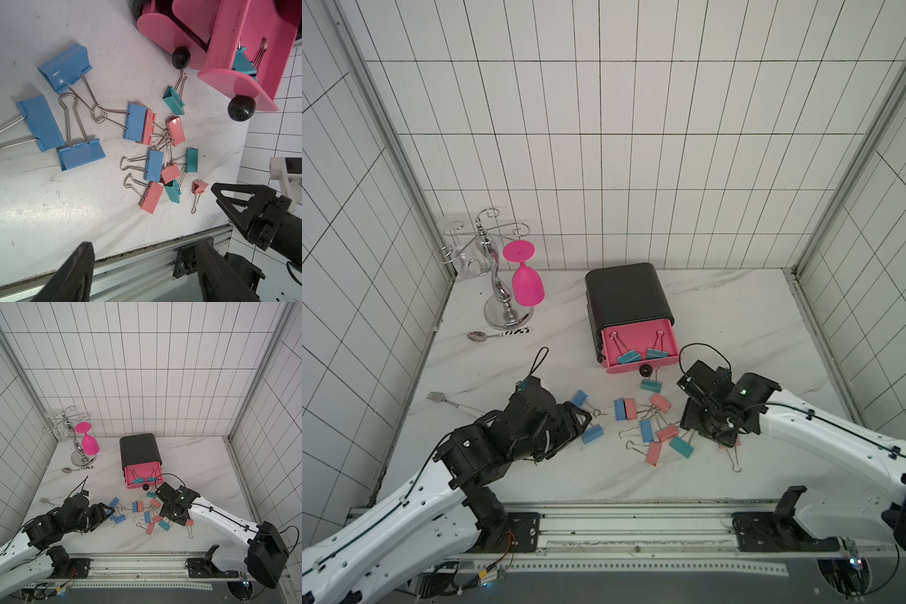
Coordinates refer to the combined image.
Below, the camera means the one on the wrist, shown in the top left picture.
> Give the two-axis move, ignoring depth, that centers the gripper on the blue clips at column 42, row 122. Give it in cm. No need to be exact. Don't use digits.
left by ten centimetres, up by four centimetres
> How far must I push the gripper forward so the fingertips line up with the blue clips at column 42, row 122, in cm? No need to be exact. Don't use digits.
ten centimetres
